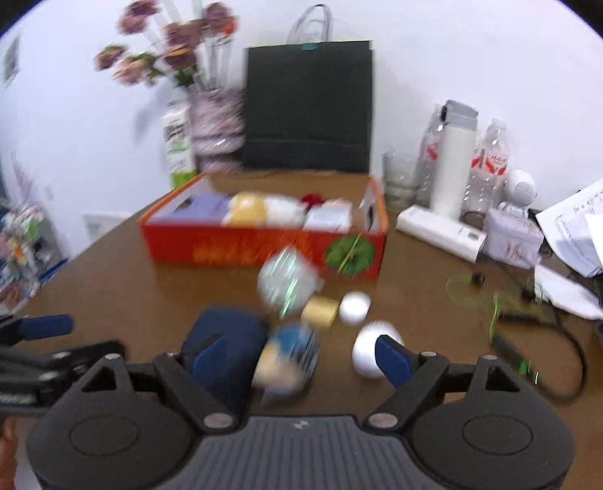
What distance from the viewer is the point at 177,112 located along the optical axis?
533mm

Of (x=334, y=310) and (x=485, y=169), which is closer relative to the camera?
(x=334, y=310)

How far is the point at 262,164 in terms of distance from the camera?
21.21 inches

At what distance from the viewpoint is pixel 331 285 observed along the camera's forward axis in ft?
1.088

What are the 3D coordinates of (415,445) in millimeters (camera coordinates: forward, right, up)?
(46, 23, -36)

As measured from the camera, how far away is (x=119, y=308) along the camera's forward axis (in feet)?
0.971

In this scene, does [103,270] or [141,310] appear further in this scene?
[103,270]

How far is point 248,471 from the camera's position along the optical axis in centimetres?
4.1

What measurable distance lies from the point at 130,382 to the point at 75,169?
1311 mm

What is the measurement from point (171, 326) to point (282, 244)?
6.17 inches

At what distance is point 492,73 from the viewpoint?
363 mm

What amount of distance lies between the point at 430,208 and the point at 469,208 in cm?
13.6

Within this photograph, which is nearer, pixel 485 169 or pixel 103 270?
pixel 103 270

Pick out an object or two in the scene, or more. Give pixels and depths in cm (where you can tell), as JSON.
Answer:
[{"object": "black paper bag", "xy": [307, 109], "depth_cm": 45.6}, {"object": "white flask", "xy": [452, 166], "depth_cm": 39.8}, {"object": "gold cylinder", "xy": [320, 310], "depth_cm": 28.3}, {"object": "white ball", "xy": [354, 307], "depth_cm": 28.7}, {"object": "orange-red box", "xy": [263, 245], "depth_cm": 32.7}, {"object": "navy pouch", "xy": [225, 335]}]

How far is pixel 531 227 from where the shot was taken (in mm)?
353

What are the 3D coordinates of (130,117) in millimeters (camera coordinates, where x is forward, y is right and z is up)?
(668, -546, 491)

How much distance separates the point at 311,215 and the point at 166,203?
0.750 ft

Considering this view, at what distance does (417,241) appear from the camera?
0.423 metres
